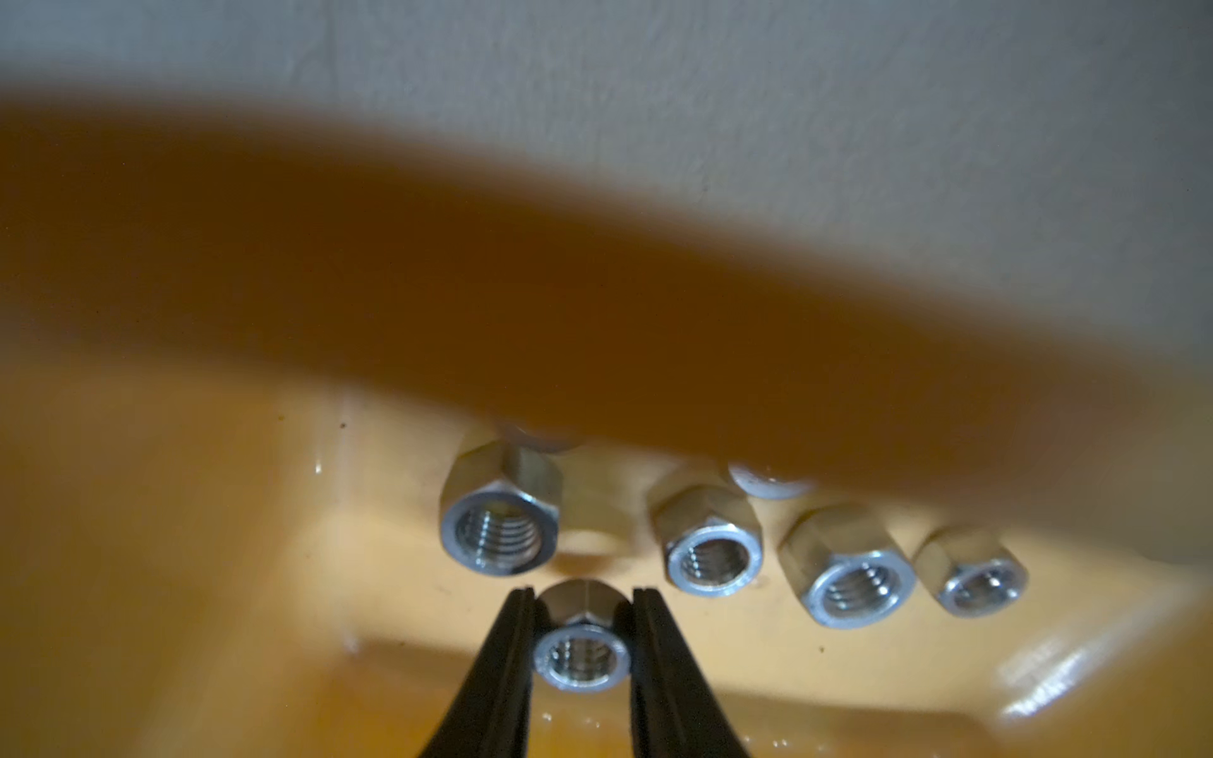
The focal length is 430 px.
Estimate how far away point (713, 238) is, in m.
0.07
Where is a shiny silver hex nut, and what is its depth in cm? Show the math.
Position in the image: (709, 530)
Endpoints: (696, 486), (726, 595)
Size in the image = sqrt((726 - 696)^2 + (595 - 486)^2) = 113 px
True size ≈ 2.4 cm
Distance from the camera = focal length * true size / size in the image = 430 * 2.4 / 113 = 9.1 cm
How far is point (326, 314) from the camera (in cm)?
7.5
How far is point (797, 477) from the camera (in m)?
0.09
